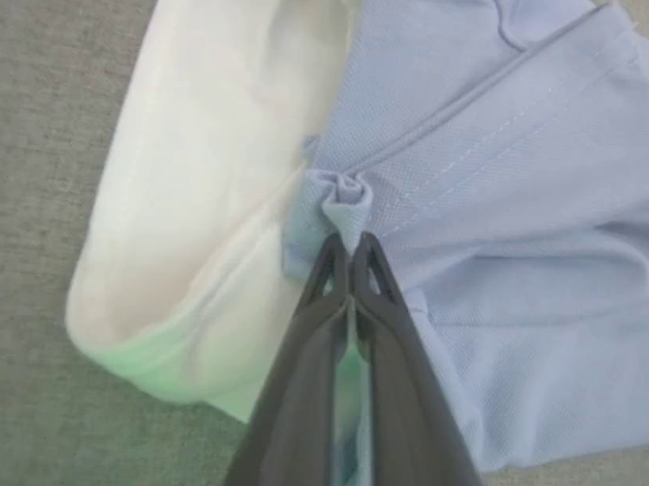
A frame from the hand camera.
Less than 210 mm from the camera: is that where the spot at column 99, row 253 is? Answer in JSON.
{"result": true}
Say which is more distant from the camera: the spot at column 77, row 275 or the spot at column 520, row 163. Answer in JSON.
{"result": "spot at column 520, row 163"}
What's the as-the-crow-flies distance from the spot at column 99, row 253 to the spot at column 412, row 190 in mm? Answer in JSON.
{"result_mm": 91}
Has the spot at column 412, row 190 got more than 160 mm of space between it and the camera? Answer in JSON.
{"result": false}
I'm wondering how far the spot at column 77, row 275 is from the spot at column 155, row 474. I need it in mm. Answer in JSON.
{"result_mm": 56}
Estimate the real-world distance between the spot at column 520, row 163 and the spot at column 620, row 43. I need it in mm. Answer in JSON.
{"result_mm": 66}
